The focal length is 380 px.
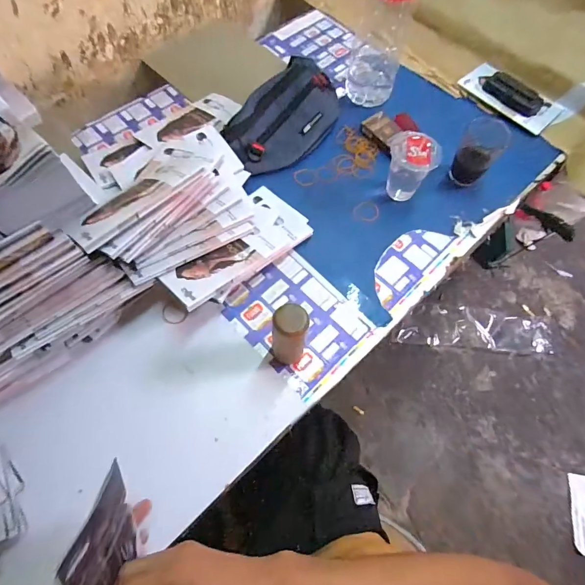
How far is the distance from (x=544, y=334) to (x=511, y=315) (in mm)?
129

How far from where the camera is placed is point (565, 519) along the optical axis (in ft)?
3.758

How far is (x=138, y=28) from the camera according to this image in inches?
26.69

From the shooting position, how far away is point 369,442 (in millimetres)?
1187

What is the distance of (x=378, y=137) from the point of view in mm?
652

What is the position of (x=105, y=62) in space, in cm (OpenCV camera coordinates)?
(-33.5, -41.2, 67.7)

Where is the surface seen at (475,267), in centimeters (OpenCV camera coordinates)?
(71.8, -9.7, 148.8)

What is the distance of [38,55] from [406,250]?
25.70 inches

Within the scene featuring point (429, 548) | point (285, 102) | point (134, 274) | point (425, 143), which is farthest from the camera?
point (429, 548)

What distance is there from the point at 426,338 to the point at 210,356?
104.0cm

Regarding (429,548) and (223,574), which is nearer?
(223,574)

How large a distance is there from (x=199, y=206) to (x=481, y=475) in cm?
120.1

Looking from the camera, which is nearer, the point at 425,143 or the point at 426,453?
the point at 425,143

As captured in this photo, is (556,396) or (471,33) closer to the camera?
(471,33)

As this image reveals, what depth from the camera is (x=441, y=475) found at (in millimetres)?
1184

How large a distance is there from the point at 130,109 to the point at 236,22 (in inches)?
13.46

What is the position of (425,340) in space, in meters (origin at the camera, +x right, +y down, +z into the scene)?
(0.475, 0.173, 1.355)

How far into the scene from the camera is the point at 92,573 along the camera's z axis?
0.271 m

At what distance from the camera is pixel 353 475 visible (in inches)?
22.71

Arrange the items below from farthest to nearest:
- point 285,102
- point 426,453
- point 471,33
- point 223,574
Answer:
point 426,453
point 471,33
point 285,102
point 223,574

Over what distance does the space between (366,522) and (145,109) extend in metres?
0.767

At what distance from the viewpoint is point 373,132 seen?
0.659 meters

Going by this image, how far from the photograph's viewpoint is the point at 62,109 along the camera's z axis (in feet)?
2.223
